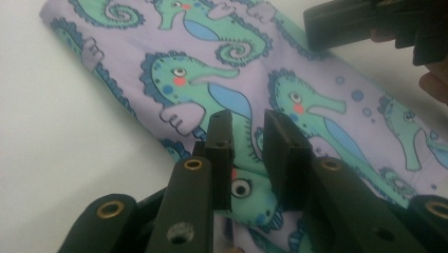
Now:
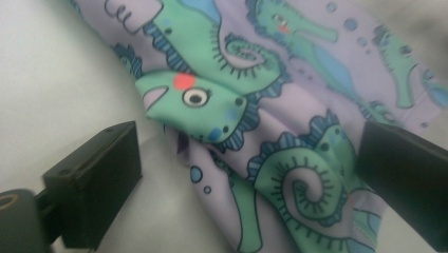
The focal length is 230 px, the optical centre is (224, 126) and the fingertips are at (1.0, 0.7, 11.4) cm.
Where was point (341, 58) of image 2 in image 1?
[350, 129]
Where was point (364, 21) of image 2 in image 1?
[369, 92]
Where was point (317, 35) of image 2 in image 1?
[327, 108]
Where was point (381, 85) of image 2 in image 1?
[389, 152]
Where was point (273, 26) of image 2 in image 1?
[289, 107]
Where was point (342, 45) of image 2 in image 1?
[350, 116]
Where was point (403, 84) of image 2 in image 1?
[409, 149]
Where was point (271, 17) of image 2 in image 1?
[287, 97]
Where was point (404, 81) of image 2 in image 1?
[410, 145]
